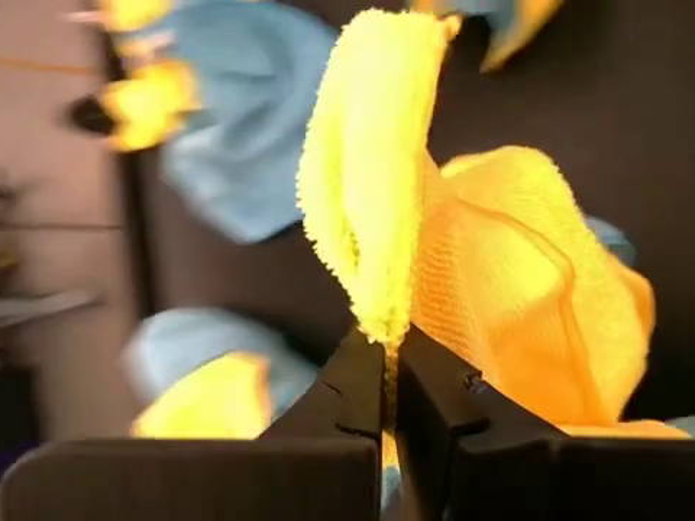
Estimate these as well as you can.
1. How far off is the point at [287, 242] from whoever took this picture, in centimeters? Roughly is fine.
about 39 centimeters
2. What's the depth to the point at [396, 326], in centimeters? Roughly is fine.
about 9 centimeters
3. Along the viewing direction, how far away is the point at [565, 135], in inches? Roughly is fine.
about 11 inches
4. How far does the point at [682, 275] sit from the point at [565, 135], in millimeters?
about 104 millimeters
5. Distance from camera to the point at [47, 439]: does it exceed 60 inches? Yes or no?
yes
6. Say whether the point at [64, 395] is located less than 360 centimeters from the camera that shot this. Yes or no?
yes
